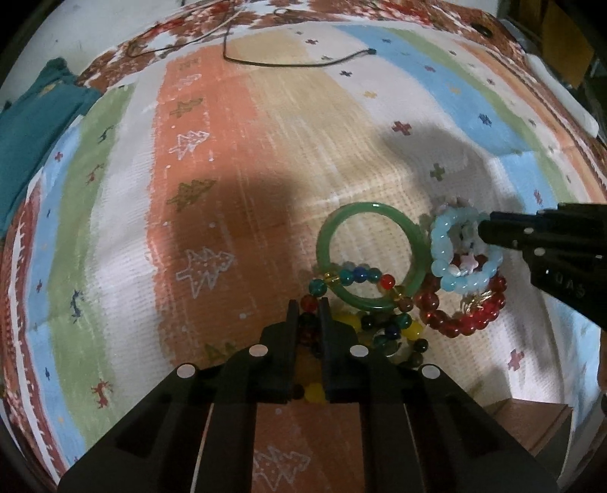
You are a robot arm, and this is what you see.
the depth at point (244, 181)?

Approximately 6.4 in.

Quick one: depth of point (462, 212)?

Approximately 5.4 in.

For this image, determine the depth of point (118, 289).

Approximately 5.2 in.

